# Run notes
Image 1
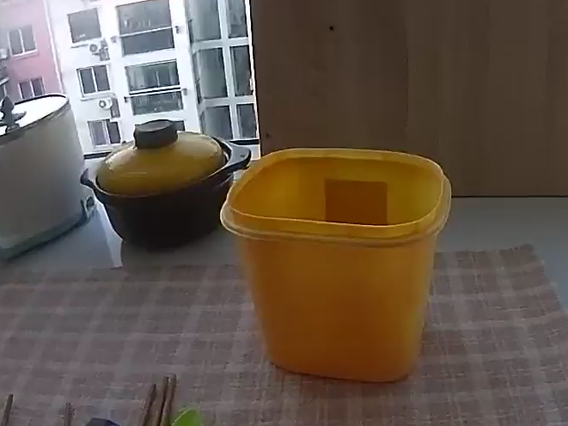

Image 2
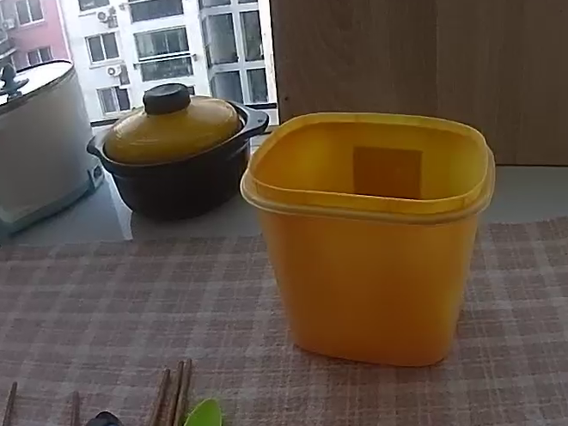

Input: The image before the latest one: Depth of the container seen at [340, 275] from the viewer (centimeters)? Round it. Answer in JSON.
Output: {"result_cm": 32}
